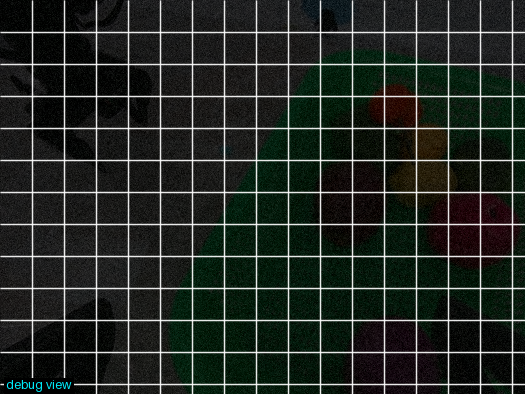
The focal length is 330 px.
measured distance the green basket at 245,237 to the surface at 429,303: 18.4 cm
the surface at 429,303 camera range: 30.5 cm
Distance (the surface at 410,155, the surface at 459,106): 10.1 cm
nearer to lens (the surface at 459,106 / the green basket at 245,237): the green basket at 245,237
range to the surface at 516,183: 33.3 cm
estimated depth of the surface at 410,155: 31.5 cm
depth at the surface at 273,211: 31.7 cm
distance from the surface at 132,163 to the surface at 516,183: 43.8 cm
